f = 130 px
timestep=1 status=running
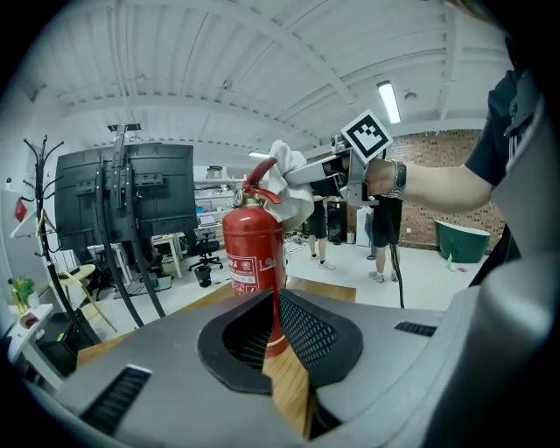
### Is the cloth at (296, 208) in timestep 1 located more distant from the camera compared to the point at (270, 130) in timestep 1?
no

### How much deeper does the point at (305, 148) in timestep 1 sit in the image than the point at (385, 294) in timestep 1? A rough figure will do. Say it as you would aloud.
nine feet

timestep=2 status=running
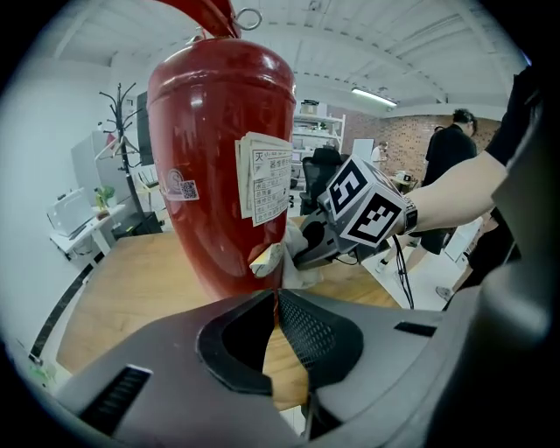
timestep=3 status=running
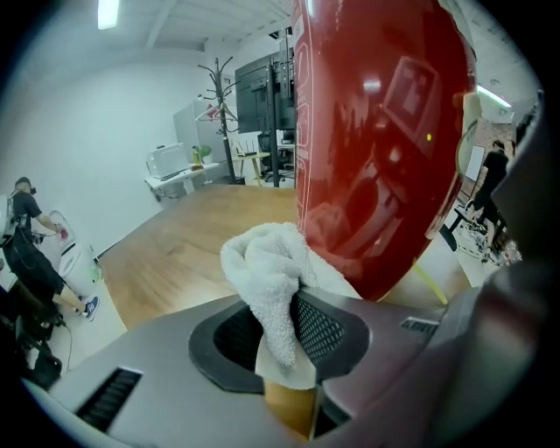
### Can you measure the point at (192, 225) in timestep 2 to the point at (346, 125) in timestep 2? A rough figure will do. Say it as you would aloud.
seventeen feet

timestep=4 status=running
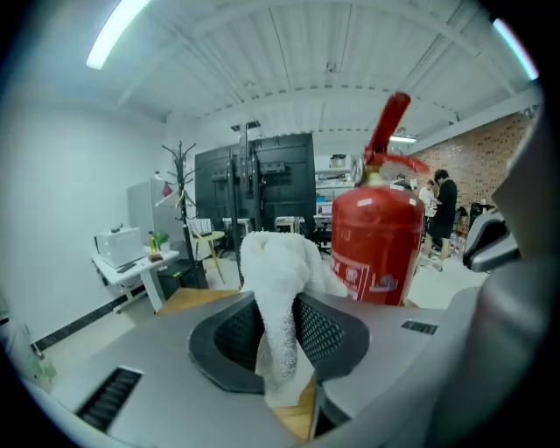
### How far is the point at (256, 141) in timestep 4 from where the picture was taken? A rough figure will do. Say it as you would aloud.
three feet

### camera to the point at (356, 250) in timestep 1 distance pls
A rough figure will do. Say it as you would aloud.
eight feet

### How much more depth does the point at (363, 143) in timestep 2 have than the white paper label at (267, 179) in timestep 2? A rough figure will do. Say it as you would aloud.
eleven feet

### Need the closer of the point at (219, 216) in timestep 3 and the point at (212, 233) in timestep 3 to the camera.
the point at (212, 233) in timestep 3

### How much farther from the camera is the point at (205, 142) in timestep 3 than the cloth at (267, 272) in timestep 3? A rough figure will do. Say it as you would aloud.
four feet

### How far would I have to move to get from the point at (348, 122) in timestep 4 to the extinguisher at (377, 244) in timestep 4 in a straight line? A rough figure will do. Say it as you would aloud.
twelve feet

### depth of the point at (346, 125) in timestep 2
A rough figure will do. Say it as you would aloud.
eleven feet

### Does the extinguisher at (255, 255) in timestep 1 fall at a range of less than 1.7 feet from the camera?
yes

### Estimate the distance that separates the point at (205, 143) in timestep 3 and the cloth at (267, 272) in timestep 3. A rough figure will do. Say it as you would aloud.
six feet

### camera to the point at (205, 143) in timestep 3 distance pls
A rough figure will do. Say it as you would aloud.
four feet

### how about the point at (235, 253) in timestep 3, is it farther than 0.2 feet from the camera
yes

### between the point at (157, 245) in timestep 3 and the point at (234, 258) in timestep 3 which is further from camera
the point at (157, 245) in timestep 3

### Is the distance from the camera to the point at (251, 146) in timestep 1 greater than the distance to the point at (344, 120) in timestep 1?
yes

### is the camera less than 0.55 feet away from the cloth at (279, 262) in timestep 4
yes

